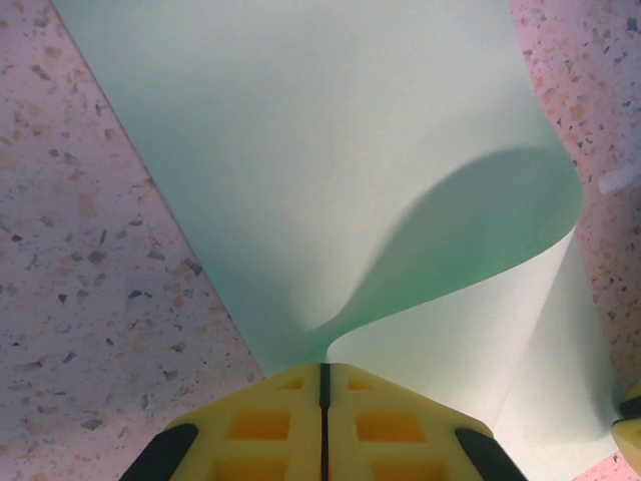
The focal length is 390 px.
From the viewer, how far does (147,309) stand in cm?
9.1

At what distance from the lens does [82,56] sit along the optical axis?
3.13 inches

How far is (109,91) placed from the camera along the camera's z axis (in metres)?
0.081

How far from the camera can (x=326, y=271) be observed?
0.097 m

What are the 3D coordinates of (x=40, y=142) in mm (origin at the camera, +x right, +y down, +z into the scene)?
(-58, -20, 80)

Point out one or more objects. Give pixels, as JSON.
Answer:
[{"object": "yellow scrap", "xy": [629, 434]}]

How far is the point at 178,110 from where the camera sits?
8.5cm

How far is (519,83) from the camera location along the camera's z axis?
101mm

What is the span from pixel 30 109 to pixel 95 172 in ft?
0.056

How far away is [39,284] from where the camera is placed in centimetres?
8.5

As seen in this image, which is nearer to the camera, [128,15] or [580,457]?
[128,15]

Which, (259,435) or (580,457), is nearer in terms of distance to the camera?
(259,435)

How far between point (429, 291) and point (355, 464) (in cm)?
5.9

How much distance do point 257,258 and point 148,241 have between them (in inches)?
0.98

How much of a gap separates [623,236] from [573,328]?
1.23 inches

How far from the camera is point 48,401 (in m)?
0.089

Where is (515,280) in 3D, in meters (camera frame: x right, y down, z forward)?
(0.053, 0.011, 0.106)

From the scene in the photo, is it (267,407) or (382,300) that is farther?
(382,300)
